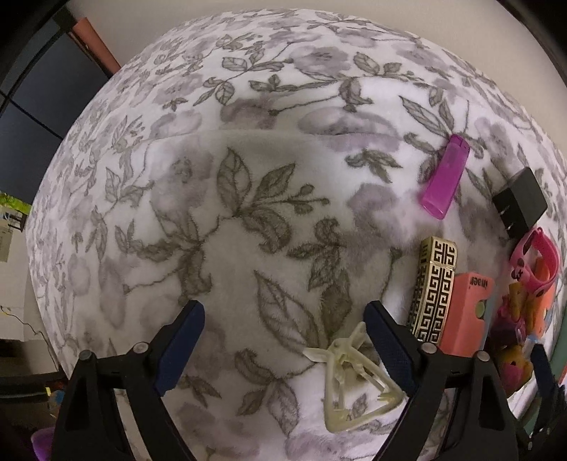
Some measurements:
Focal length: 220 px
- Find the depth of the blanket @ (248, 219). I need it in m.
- 0.136 m.
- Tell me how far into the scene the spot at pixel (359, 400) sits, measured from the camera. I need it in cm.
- 10.2 cm.
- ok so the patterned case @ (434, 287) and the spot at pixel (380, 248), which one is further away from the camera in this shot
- The spot at pixel (380, 248).
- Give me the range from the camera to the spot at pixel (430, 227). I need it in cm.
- 11.7 cm.
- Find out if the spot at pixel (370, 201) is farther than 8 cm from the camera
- Yes.
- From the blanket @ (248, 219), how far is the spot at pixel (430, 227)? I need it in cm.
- 11.8 cm.
